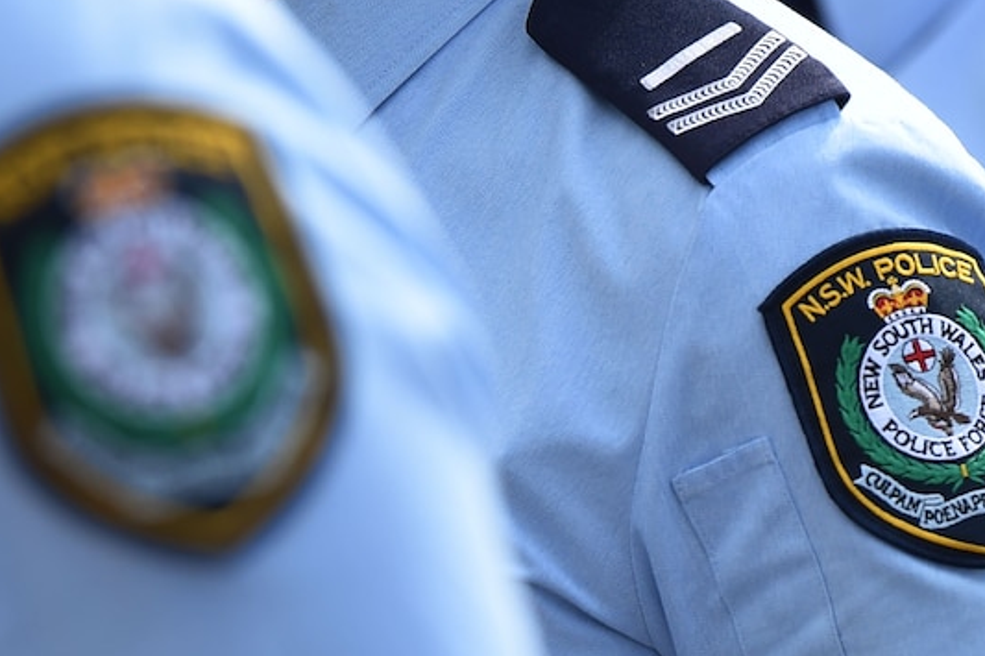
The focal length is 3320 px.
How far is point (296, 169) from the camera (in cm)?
73.0
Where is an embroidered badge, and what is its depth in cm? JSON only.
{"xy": [146, 322], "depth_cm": 70.1}
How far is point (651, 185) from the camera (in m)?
1.04
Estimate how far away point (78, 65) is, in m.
0.71
